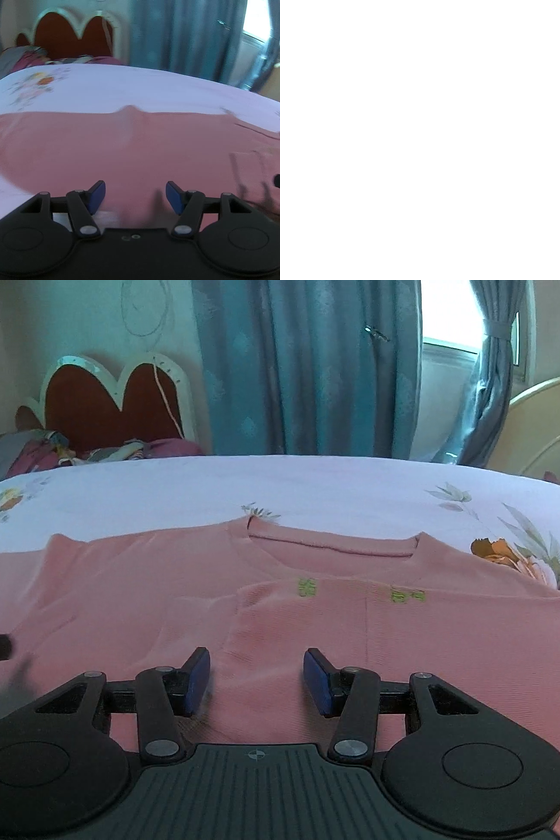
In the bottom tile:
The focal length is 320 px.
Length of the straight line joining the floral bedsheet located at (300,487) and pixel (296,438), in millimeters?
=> ~921 millimeters
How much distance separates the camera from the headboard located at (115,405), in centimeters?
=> Approximately 129.3 centimeters.
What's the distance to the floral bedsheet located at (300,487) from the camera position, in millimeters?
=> 370 millimeters from the camera.
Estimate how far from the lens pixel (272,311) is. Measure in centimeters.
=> 90.8 centimeters or so.
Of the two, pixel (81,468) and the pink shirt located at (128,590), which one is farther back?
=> The farther one is pixel (81,468).
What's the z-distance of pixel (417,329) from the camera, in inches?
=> Its depth is about 31.0 inches.
